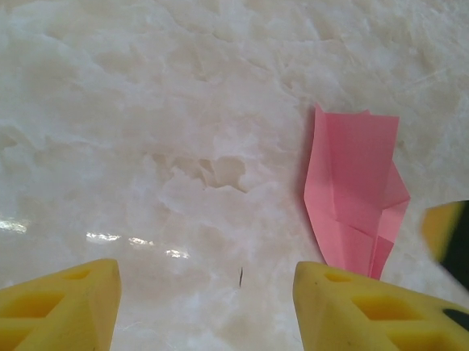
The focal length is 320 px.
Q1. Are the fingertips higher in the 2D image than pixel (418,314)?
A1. yes

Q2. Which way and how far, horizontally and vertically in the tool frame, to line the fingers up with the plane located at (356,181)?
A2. right by 12.9 centimetres, then down by 6.6 centimetres

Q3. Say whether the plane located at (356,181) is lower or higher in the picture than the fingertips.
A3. higher

